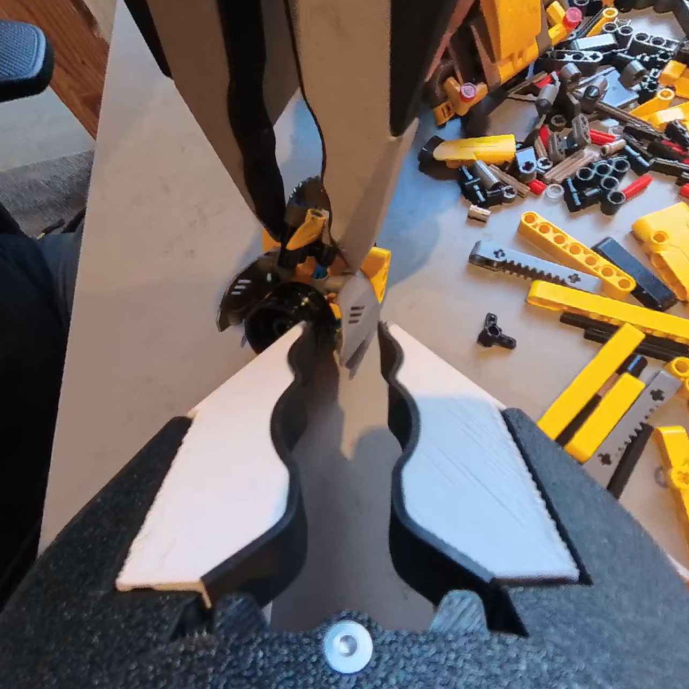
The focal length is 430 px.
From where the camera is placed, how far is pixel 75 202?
124.0cm

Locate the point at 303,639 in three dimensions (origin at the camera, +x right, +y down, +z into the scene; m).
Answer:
(-0.005, 0.036, 0.050)

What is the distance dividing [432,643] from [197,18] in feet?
0.474

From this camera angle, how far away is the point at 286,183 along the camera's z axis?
9.26 inches

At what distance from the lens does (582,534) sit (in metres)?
0.067

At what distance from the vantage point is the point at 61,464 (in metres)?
0.191

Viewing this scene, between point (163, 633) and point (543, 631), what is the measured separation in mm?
50

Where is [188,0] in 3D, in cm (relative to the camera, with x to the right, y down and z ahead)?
(-3.9, -8.5, 11.4)

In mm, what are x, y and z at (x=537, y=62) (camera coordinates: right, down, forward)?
(101, -145, 231)

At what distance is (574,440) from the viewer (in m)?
0.155

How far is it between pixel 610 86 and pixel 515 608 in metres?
0.257

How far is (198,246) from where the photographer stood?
0.746 feet

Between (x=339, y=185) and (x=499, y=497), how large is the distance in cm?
9.8

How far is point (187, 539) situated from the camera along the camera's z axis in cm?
6.6

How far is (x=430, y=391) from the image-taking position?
0.102m

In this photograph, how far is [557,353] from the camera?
0.176 metres
